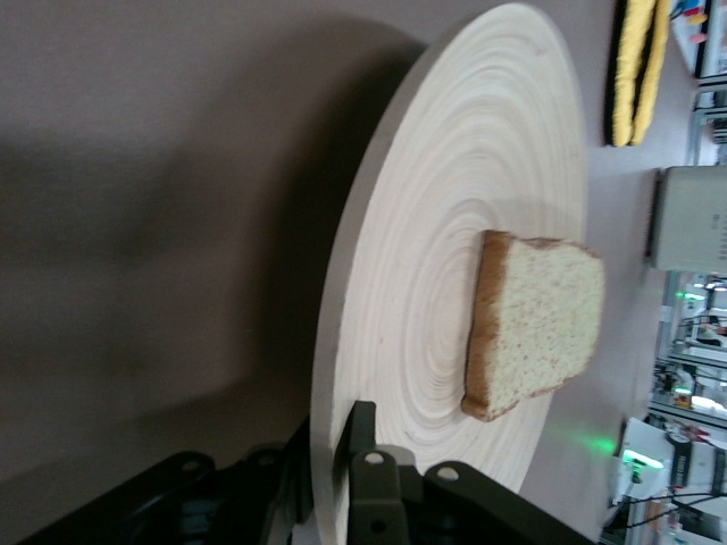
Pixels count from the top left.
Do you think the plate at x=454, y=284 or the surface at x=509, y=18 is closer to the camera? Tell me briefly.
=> the surface at x=509, y=18
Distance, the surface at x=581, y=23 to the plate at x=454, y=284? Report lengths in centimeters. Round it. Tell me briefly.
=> Just about 36 centimetres.
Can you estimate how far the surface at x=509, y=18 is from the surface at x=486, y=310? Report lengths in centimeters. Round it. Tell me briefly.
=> ~15 centimetres
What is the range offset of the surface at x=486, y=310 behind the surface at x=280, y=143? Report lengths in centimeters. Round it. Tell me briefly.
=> Just about 9 centimetres.
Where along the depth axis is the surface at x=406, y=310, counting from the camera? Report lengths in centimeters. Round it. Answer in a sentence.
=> It's roughly 20 centimetres from the lens.
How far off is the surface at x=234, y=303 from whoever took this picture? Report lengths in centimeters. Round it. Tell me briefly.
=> 16 centimetres.
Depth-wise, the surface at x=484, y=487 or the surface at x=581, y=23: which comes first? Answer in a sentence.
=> The nearer one is the surface at x=484, y=487.
